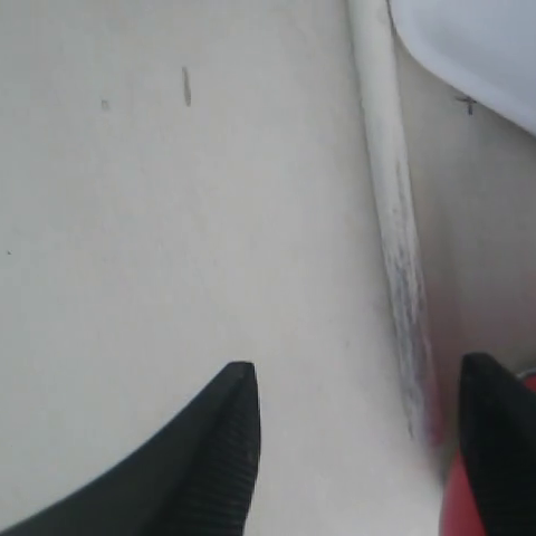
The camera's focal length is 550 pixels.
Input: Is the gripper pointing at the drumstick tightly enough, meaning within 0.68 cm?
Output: No.
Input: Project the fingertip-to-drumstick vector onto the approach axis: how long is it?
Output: 9.8 cm.
